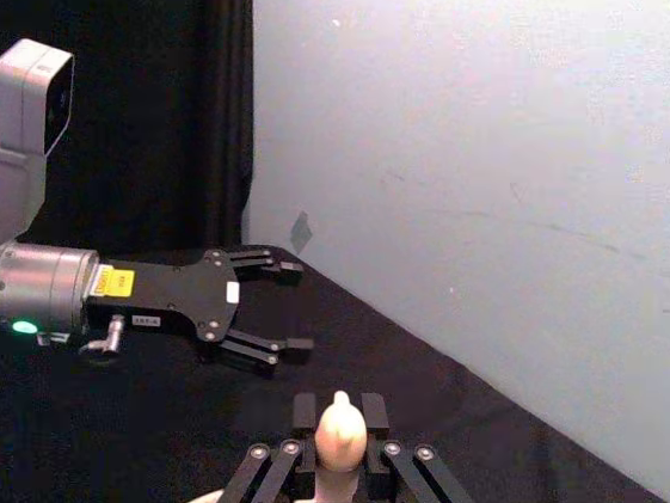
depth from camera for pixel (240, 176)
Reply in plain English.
Pixel (240, 176) sits about 0.944 metres away.

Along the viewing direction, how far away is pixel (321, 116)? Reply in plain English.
Pixel (321, 116) sits about 0.726 metres away.

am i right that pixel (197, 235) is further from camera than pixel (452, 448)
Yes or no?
yes

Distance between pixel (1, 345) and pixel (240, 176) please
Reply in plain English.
Estimated: 0.558 metres.

